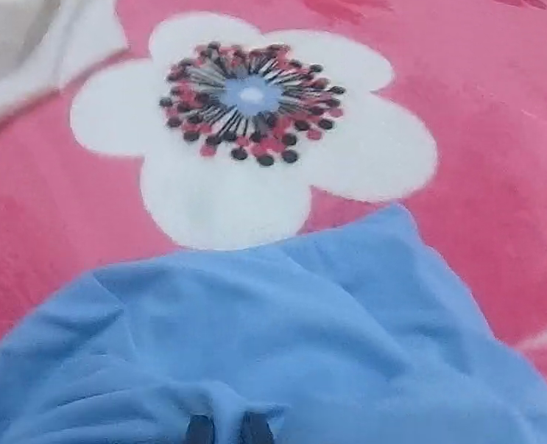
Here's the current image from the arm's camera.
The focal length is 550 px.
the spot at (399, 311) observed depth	7.9 in
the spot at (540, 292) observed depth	10.0 in
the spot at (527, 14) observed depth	21.4 in
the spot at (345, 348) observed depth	7.0 in
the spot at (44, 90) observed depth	14.6 in
